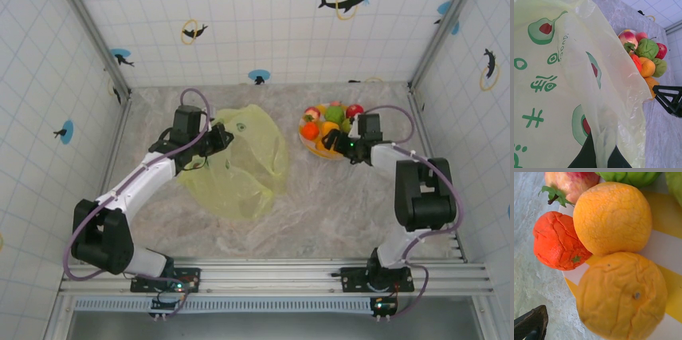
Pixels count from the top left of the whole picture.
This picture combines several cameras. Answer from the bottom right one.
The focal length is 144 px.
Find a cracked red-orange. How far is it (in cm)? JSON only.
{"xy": [558, 241], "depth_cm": 13.0}
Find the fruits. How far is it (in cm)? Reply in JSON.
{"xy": [612, 216], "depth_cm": 9.3}
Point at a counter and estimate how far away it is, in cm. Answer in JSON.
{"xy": [517, 271], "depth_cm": 27.1}
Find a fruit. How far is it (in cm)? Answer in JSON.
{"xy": [622, 298], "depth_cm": 8.6}
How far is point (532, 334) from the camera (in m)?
0.08
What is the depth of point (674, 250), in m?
0.13
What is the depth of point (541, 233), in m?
0.14
